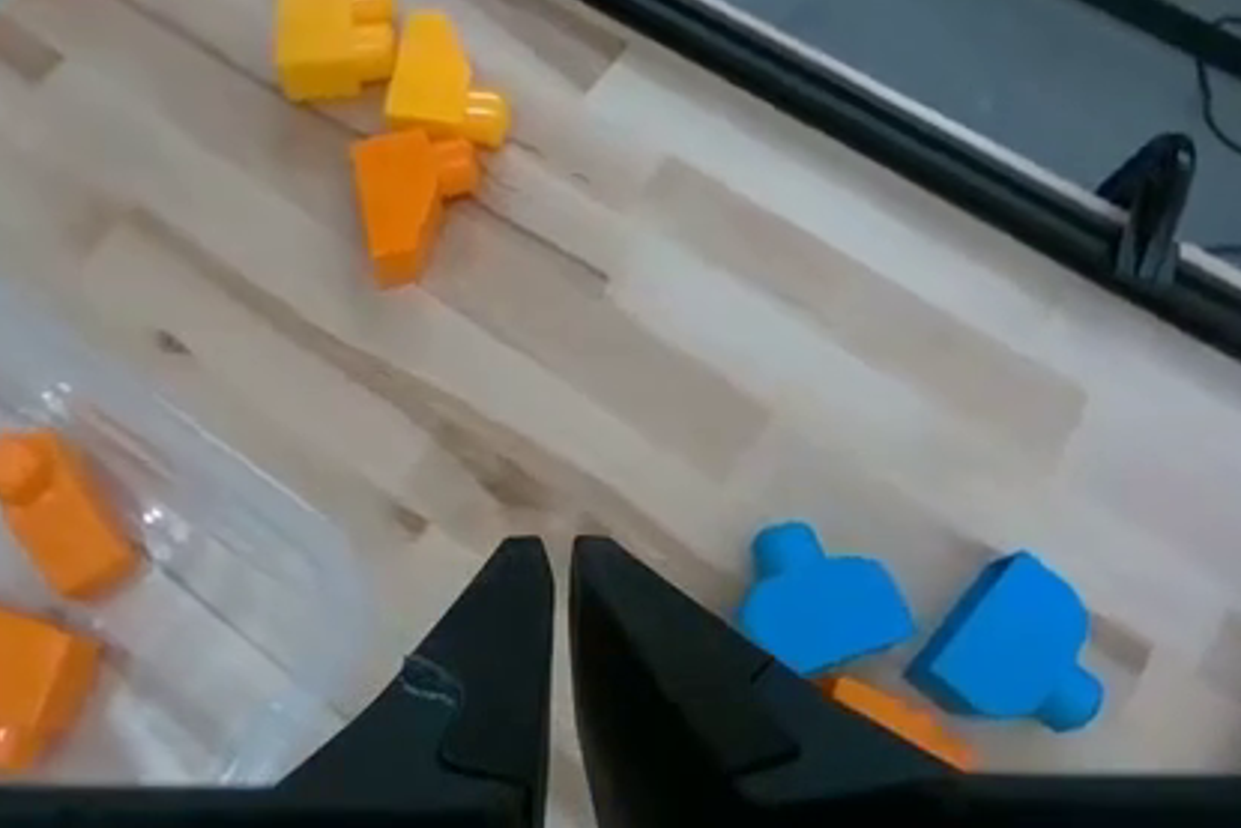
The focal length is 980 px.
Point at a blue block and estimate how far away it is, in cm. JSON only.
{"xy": [823, 608], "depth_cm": 37.9}
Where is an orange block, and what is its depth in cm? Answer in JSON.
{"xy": [31, 470], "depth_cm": 39.4}
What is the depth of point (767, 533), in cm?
40.4
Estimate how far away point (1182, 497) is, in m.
0.417
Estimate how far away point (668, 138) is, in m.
0.488
